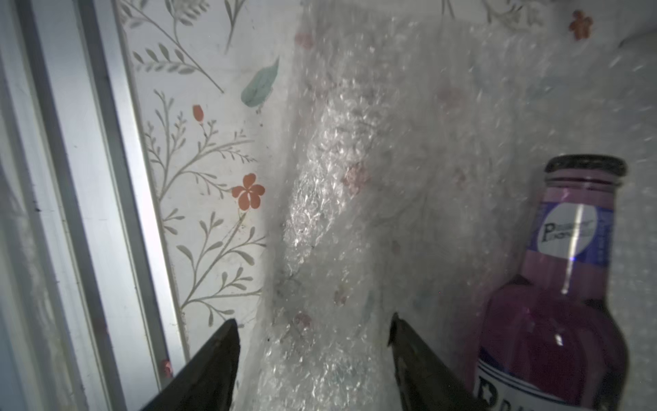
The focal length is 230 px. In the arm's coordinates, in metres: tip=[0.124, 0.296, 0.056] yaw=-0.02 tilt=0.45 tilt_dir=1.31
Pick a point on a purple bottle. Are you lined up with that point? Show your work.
Purple bottle: at (553, 351)
Spot straight below the gripper: (311, 286)
Error right in the picture ≈ 0.113 m
Error up in the picture ≈ -0.017 m
Picture right, in the arm's axes = (cos(yaw), sin(yaw)) = (cos(-0.02), sin(-0.02)) = (1.000, -0.020)
Picture up, in the arm's axes = (-sin(yaw), cos(yaw)) = (0.020, 1.000)
Move = error right × picture right + error up × picture up = 0.113 × (1.000, -0.020) + (-0.017) × (0.020, 1.000) = (0.113, -0.019) m
Target = tip + move = (0.124, 0.296) + (0.113, -0.019) = (0.237, 0.277) m
Distance to move = √(0.113² + (-0.019)²) = 0.115 m
Lined up (within 0.02 m)? 0.115 ≥ 0.02, so no
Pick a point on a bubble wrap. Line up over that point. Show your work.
Bubble wrap: at (434, 112)
Spot straight below the gripper: (311, 286)
Error right in the picture ≈ 0.077 m
Error up in the picture ≈ 0.103 m
Picture right, in the arm's axes = (cos(yaw), sin(yaw)) = (cos(-0.02), sin(-0.02)) = (1.000, -0.020)
Picture up, in the arm's axes = (-sin(yaw), cos(yaw)) = (0.020, 1.000)
Move = error right × picture right + error up × picture up = 0.077 × (1.000, -0.020) + 0.103 × (0.020, 1.000) = (0.079, 0.101) m
Target = tip + move = (0.124, 0.296) + (0.079, 0.101) = (0.203, 0.397) m
Distance to move = √(0.079² + 0.101²) = 0.128 m
Lined up already (within 0.02 m)? 0.128 ≥ 0.02, so no
